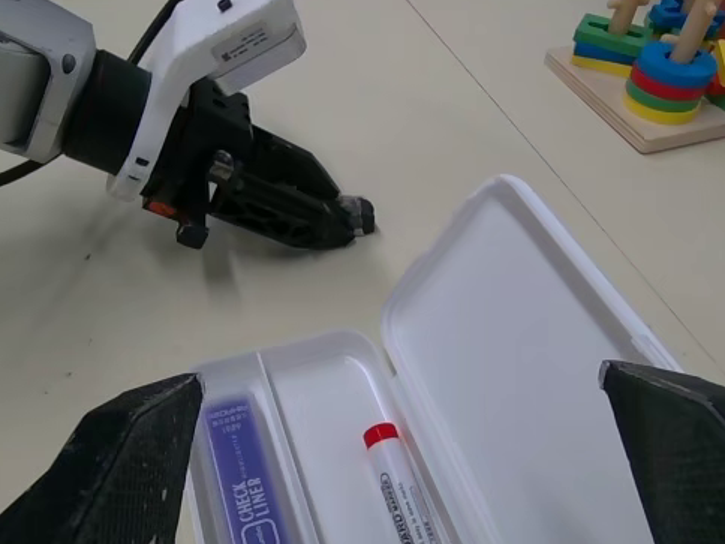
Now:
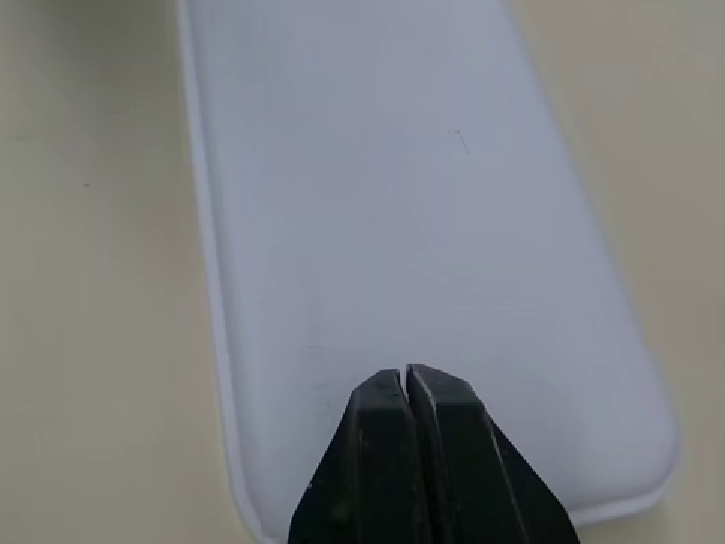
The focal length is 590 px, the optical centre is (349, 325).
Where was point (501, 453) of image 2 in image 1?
on the gripper
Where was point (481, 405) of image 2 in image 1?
on the gripper
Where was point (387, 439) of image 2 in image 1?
on the gripper
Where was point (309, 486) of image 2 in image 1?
on the gripper
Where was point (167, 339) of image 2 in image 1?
out of view
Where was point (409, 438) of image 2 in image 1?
on the gripper
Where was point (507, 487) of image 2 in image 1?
on the gripper
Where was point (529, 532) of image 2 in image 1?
on the gripper
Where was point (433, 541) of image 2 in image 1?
on the gripper
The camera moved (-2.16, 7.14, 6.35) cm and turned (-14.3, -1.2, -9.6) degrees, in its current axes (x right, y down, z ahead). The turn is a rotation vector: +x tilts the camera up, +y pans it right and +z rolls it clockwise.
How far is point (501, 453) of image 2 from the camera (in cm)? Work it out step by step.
Same point in image 1: it moves with the camera, so can't triangulate
Depth ≈ 7.0 cm
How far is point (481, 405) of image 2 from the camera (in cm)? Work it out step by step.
Same point in image 1: it moves with the camera, so can't triangulate
Depth ≈ 7.6 cm
